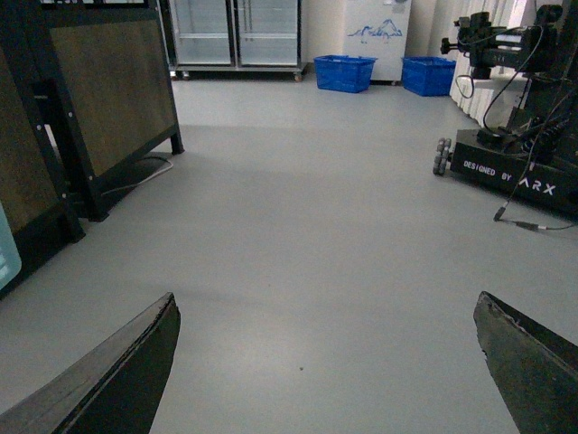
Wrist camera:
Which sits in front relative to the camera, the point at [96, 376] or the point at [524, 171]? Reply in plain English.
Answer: Looks like the point at [96, 376].
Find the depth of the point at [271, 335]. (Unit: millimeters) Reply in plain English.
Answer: I'd estimate 780 millimeters.
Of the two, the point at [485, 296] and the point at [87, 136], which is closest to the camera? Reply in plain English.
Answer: The nearer one is the point at [485, 296].
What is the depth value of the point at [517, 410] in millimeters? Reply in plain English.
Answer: Close to 81 millimeters.
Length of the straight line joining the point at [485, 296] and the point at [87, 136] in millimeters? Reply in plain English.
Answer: I'd say 1246 millimeters.
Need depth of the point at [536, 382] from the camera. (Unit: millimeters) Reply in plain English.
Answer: About 77 millimeters.
